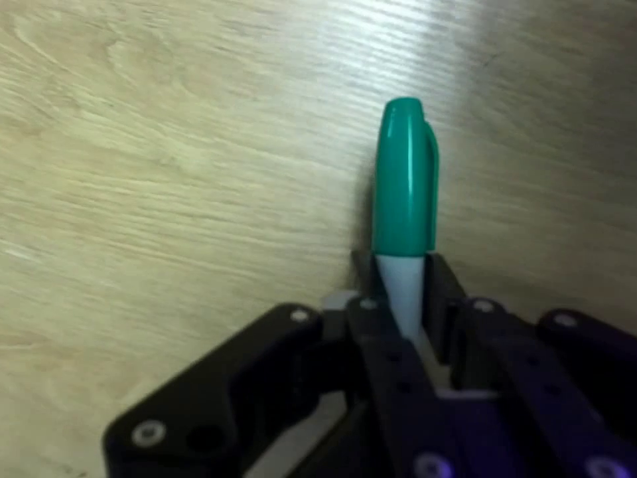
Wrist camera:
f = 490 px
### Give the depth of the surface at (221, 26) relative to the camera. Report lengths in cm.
Around 21.5 cm.

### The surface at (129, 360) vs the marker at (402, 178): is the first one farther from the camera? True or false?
True.

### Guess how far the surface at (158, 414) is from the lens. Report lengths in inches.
3.4 in or so.

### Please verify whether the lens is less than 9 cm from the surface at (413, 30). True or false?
False.

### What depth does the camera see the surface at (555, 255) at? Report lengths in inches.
I'd say 8.6 in.

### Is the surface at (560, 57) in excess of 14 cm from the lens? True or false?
True.

